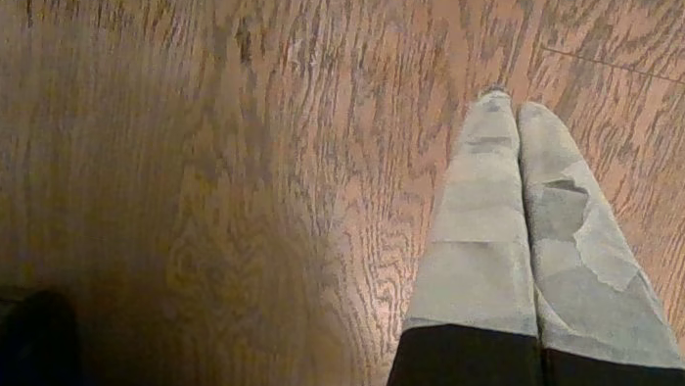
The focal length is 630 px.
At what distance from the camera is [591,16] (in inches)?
16.86

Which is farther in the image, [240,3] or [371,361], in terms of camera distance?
[371,361]

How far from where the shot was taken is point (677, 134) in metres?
0.45

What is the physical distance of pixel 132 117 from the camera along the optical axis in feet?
1.69

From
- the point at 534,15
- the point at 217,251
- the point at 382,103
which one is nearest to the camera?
the point at 534,15

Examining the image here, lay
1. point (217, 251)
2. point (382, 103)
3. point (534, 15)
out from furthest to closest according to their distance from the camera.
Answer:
point (217, 251), point (382, 103), point (534, 15)

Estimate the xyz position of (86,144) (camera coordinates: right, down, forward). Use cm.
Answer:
(-19.5, -3.9, 53.1)

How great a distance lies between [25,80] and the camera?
0.52m

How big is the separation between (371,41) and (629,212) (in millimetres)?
243

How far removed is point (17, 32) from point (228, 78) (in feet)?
0.52

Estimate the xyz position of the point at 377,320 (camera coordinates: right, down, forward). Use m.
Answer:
(0.031, 0.108, 0.548)

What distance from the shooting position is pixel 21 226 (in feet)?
1.86

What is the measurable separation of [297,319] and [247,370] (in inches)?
2.79

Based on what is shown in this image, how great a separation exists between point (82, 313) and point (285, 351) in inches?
6.88

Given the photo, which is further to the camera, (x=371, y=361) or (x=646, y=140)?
(x=371, y=361)

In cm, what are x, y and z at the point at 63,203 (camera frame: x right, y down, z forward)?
(-22.0, 0.7, 55.4)

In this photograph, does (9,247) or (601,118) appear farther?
(9,247)

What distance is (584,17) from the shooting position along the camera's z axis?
0.43 m

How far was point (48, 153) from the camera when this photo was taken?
0.54m

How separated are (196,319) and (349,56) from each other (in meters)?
0.27

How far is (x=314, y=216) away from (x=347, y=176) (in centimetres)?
4.4

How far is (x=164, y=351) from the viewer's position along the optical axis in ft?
1.94

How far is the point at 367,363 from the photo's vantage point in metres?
0.56
